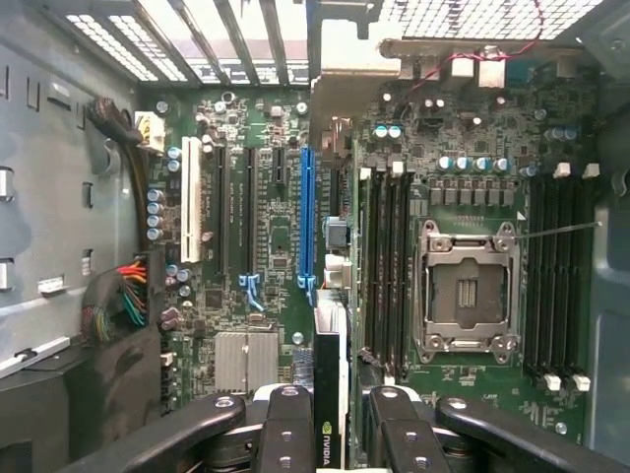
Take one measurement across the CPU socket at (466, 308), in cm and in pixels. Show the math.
Physical size: about 8.4 cm
Opposite edges: (465, 352), (468, 235)
Size in pixels = sqrt((468 - 465)^2 + (352 - 235)^2) = 117 px
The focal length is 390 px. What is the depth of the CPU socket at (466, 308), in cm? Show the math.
Depth = focal length * physical size / size in pixels = 390 * 8.4 / 117 = 28.0 cm
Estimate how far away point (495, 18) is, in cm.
21.3
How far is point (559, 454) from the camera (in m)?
0.079
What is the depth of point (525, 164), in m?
0.276
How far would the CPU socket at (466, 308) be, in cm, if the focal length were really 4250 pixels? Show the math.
Depth = focal length * physical size / size in pixels = 4250 * 8.4 / 117 = 305.1 cm
